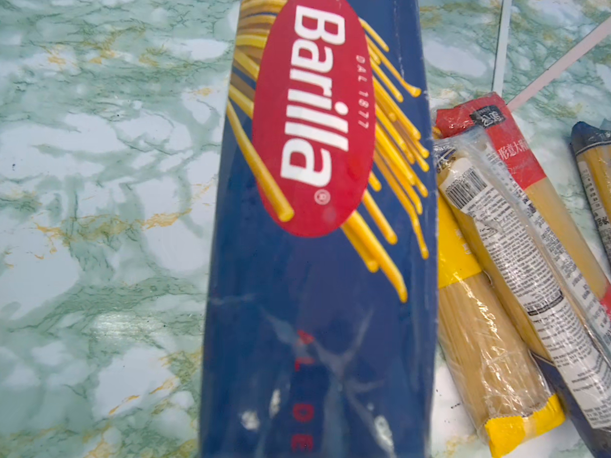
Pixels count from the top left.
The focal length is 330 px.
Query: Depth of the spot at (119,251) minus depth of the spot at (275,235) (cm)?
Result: approx. 18.6 cm
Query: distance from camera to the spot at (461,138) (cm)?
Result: approx. 28.3 cm
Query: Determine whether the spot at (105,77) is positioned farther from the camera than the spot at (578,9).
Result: nope
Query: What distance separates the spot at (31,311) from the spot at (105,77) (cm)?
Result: approx. 18.4 cm
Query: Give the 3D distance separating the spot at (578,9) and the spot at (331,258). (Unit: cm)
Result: approx. 63.1 cm
